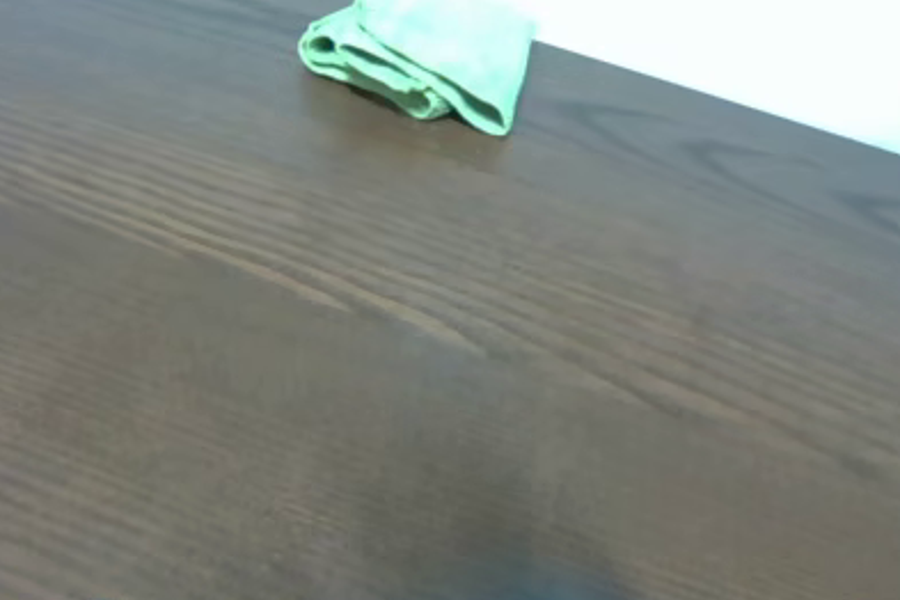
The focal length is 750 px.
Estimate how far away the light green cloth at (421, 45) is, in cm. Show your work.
Real size: about 11.5 cm
Edge pixels: (340, 11), (519, 86)
Size in the image = sqrt((519 - 340)^2 + (86 - 11)^2) = 194 px
Depth = focal length * real size / size in the image = 750 * 11.5 / 194 = 44.5 cm
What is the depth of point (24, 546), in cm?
22.7
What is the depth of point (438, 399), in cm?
30.1
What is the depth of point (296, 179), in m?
0.384
